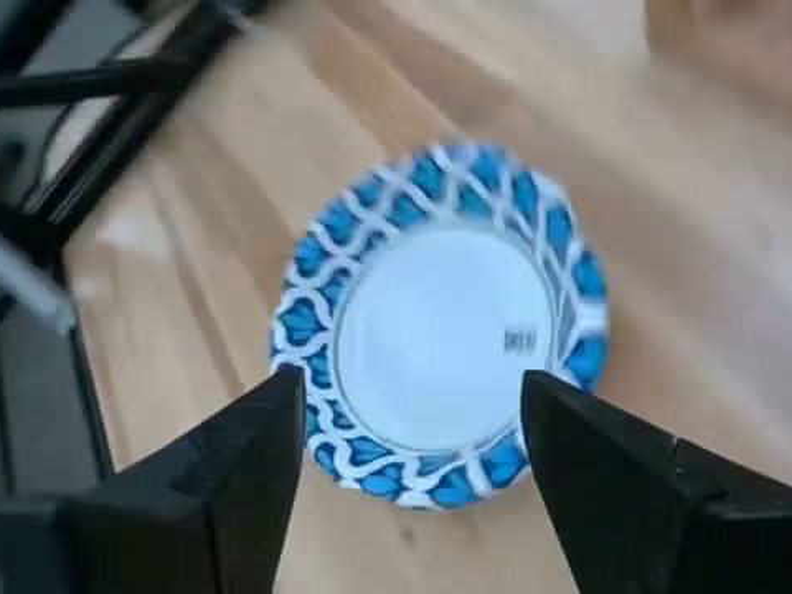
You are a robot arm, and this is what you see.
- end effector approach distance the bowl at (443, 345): 0.15 m
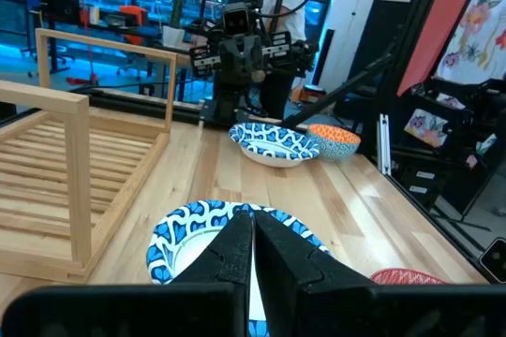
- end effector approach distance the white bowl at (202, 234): 0.21 m
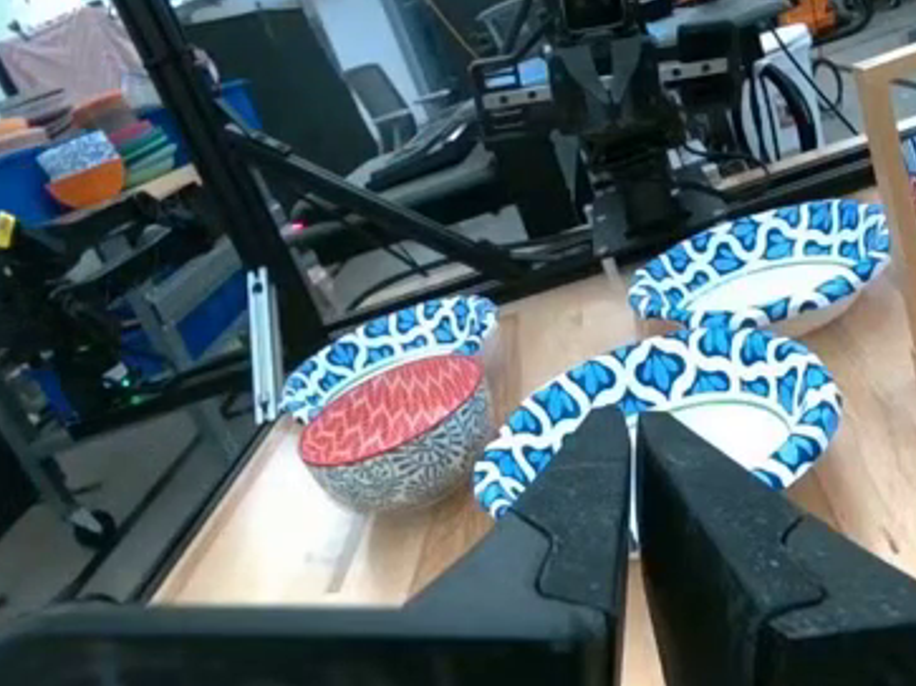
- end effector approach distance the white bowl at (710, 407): 0.31 m
